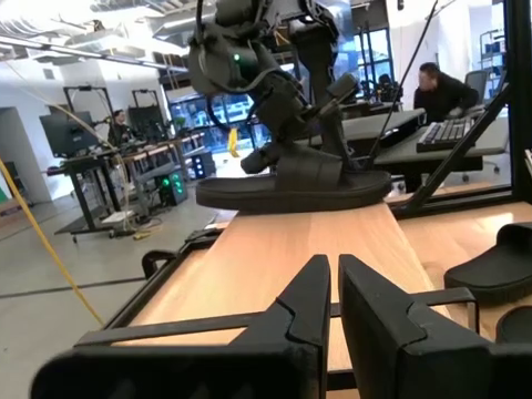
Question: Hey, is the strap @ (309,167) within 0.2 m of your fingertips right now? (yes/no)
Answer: no

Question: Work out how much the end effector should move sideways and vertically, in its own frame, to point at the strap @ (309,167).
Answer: 0.005 m to the right; 0.057 m down

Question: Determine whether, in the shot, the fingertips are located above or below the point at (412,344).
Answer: above

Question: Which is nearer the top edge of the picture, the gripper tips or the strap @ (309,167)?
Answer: the strap @ (309,167)

